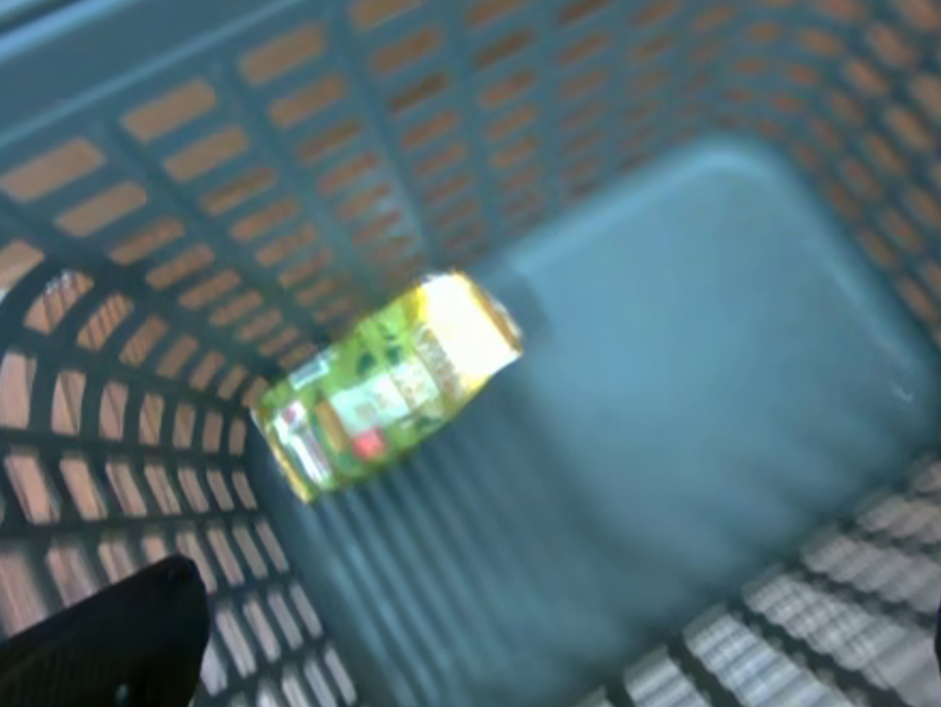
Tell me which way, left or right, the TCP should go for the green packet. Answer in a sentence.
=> Pretty sure it's left.
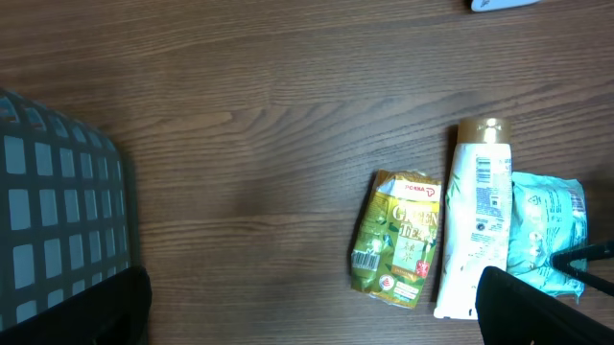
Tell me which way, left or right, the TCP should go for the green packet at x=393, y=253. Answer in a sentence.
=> Pretty sure it's right.
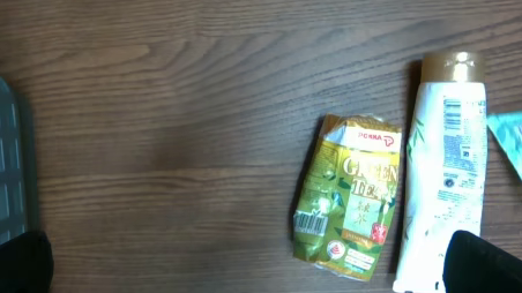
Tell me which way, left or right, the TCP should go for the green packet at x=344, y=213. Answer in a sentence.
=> Pretty sure it's right.
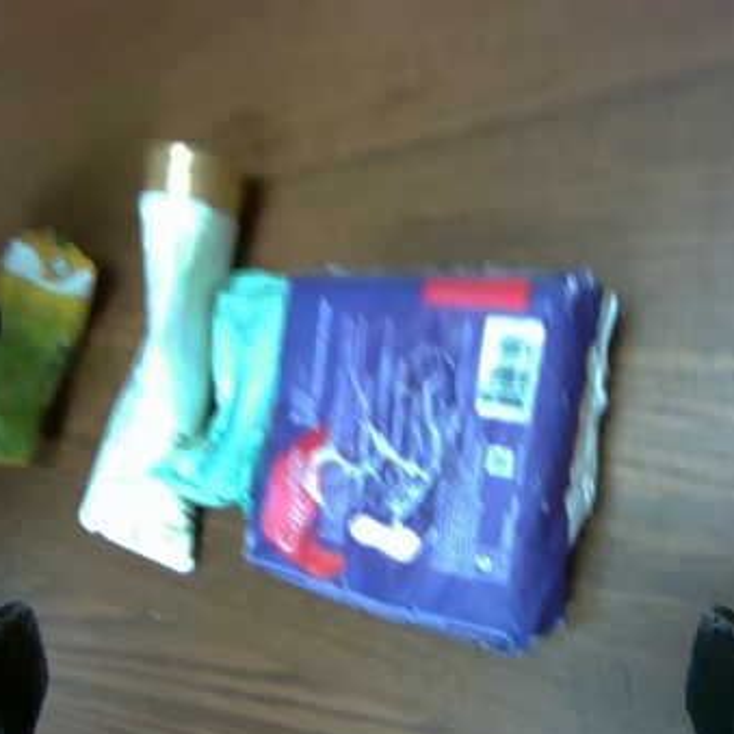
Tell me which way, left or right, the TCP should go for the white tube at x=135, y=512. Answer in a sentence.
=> Pretty sure it's left.
